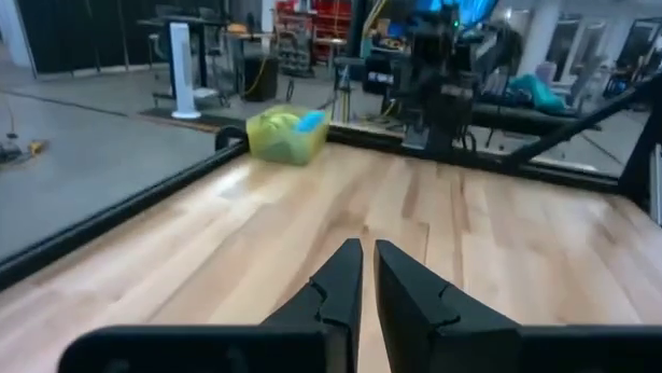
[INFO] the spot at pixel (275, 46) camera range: 3.94 m
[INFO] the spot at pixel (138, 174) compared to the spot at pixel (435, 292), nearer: the spot at pixel (435, 292)
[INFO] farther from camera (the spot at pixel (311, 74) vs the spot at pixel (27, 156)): the spot at pixel (311, 74)
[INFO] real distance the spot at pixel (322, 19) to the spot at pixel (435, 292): 4.13 m
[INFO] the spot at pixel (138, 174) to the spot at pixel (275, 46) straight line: 2.37 m
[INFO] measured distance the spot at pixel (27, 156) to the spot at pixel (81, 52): 2.01 m
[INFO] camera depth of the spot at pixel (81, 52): 3.75 m
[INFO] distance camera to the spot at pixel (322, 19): 3.78 m
